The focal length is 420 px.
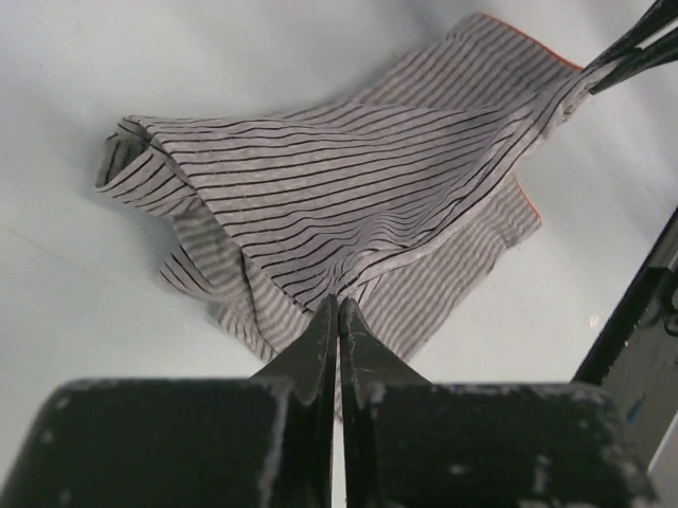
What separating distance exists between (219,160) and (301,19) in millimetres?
114

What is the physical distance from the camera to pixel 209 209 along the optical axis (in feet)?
0.73

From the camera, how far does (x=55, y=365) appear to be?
21.9 centimetres

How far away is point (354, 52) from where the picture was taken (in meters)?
0.28

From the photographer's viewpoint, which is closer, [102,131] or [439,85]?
[102,131]

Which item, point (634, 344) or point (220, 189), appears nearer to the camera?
point (220, 189)

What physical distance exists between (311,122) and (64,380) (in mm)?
205

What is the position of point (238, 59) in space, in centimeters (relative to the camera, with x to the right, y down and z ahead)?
(-6.2, -11.6, 25.1)

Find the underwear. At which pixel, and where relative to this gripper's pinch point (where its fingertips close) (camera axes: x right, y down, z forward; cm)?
(360, 191), offset (1.4, -5.6, 11.2)

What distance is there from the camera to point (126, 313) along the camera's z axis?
0.761ft

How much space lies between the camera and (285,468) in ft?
0.14

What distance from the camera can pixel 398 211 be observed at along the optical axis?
0.26m

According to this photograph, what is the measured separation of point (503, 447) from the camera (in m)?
0.03

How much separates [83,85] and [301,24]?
0.13m

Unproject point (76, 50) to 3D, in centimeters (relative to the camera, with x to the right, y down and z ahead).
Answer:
(-13.9, -10.6, 21.8)

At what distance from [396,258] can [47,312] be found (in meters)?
0.19

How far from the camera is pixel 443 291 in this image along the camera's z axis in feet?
1.05

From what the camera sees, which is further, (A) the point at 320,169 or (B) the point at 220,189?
(A) the point at 320,169
